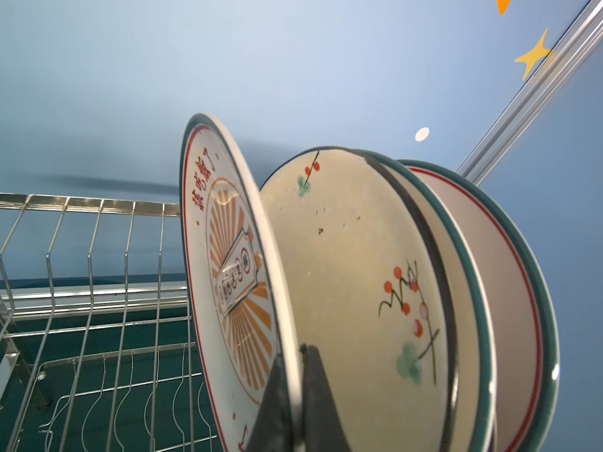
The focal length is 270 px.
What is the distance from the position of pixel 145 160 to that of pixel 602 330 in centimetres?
66.6

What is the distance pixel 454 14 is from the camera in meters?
0.345

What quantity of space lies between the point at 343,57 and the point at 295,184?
240 mm

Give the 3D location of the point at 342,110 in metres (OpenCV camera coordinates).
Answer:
(0.058, -0.155, 0.387)

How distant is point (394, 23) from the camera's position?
0.329m

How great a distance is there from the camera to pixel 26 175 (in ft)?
0.969

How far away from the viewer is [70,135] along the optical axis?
0.288 metres

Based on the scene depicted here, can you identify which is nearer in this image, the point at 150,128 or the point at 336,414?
the point at 336,414

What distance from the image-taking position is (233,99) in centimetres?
32.5

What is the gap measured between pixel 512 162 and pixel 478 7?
268 mm

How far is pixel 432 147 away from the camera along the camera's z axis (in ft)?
1.635

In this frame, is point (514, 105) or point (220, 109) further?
point (514, 105)

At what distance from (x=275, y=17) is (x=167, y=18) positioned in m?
0.110

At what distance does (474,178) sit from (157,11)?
582 mm

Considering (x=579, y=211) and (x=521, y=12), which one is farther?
(x=579, y=211)

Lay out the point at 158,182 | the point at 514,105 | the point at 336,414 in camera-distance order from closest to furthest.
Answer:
the point at 336,414 < the point at 158,182 < the point at 514,105

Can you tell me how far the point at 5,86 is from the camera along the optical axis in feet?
0.798

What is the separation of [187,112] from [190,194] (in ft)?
0.572

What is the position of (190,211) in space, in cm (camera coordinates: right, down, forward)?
(-8.4, -1.1, 19.9)

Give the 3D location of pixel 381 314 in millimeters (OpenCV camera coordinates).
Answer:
(39, 40, 138)

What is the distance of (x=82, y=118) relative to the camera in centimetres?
28.2

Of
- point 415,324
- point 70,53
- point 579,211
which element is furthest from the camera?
point 579,211

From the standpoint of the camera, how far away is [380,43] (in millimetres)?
340
